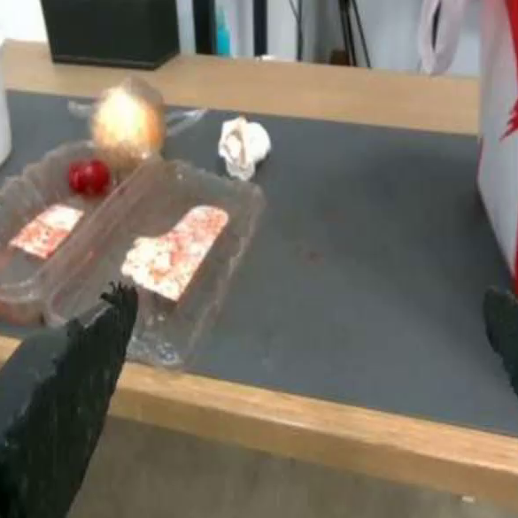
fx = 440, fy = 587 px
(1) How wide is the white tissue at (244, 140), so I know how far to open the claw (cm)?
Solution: Edge to edge, the white tissue at (244, 140) spans 5.4 centimeters.
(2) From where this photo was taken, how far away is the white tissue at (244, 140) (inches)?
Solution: Along the camera's viewing axis, the white tissue at (244, 140) is 17.8 inches out.
